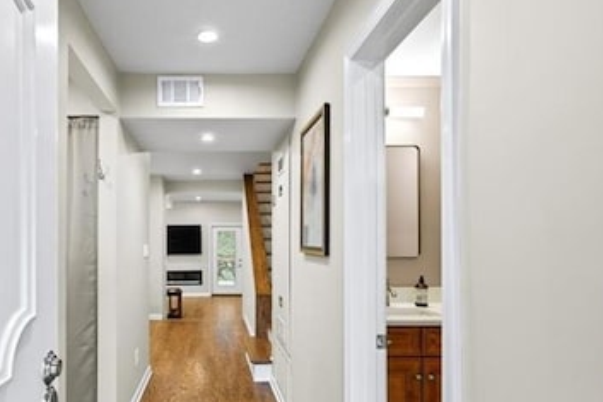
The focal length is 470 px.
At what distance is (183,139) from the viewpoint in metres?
3.54

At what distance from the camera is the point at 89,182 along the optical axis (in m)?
2.79

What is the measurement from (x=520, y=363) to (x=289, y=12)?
1882 mm

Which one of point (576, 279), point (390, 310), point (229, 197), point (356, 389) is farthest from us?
point (229, 197)

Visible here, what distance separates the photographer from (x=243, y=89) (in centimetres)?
311

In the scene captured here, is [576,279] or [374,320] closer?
[576,279]

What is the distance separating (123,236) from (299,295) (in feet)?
4.07

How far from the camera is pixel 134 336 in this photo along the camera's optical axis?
331cm

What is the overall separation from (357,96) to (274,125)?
1.49 m

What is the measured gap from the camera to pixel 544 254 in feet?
2.94

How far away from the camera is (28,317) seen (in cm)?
82

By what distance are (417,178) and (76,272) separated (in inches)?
89.1

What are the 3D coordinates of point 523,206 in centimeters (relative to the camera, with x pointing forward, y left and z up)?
(95, -39, -1)

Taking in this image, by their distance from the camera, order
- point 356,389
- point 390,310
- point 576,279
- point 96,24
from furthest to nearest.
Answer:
point 390,310, point 96,24, point 356,389, point 576,279

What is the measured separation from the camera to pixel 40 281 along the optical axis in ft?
3.00

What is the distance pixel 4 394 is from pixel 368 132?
1.52 meters

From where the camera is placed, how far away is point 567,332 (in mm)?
841

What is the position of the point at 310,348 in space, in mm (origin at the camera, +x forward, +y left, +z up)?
(2606, -31, -822)

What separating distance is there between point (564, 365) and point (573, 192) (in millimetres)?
280

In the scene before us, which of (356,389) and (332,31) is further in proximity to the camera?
(332,31)

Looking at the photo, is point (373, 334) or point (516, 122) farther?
point (373, 334)

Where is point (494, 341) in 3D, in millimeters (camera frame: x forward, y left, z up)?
(1000, -369, -281)

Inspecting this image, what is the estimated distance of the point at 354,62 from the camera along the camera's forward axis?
194cm
